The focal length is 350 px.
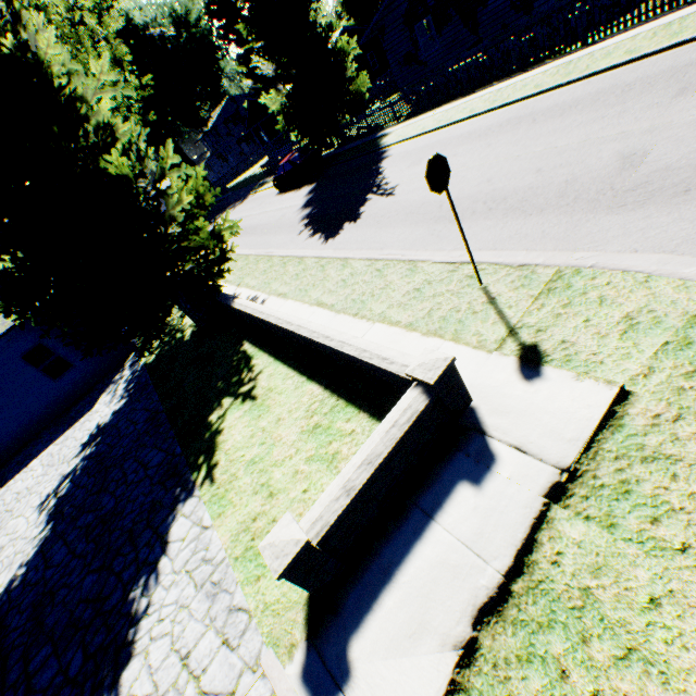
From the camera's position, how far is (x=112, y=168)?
7949 mm

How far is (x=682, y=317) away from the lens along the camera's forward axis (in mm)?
3934

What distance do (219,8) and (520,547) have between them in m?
55.7

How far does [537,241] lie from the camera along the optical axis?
20.9 ft

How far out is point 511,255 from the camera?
6496 millimetres

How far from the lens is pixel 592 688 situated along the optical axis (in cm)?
244

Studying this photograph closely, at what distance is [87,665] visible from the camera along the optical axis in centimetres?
489

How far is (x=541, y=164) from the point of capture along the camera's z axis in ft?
27.2

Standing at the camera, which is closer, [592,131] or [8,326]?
[592,131]

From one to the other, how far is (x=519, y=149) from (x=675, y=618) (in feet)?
34.3

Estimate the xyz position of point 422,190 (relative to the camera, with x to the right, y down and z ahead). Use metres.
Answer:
(2.37, -5.00, 11.07)

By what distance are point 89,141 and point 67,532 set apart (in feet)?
32.1

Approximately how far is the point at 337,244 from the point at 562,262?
752 cm

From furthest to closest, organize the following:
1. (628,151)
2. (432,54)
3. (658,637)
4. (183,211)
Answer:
1. (432,54)
2. (183,211)
3. (628,151)
4. (658,637)

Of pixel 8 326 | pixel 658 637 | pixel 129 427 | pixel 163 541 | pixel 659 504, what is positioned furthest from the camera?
pixel 8 326

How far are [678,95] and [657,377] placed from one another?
25.5 ft

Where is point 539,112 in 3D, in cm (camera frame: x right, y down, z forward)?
(588, -721, 1066)

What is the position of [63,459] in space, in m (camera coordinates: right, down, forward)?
(-8.73, 3.42, 10.68)

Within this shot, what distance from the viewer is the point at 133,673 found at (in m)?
4.43

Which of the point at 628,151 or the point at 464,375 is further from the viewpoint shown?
the point at 628,151

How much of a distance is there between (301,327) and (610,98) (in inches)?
389

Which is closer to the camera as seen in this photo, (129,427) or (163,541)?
(163,541)

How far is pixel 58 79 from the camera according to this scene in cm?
795
